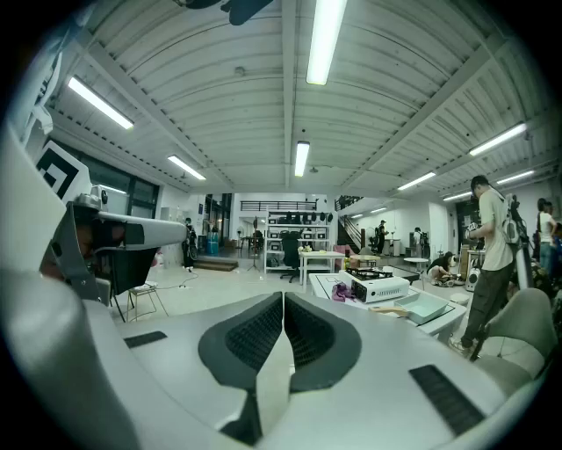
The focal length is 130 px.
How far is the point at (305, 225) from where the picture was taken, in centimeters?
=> Approx. 397.0 centimeters.
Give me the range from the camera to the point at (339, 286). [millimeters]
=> Approx. 629 millimeters.
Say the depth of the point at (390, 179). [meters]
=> Approx. 3.477 meters.
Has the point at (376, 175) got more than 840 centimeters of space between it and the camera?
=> Nope.
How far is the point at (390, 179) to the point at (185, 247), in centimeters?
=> Approx. 698.1 centimeters.
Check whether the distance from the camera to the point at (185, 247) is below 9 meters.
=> Yep.
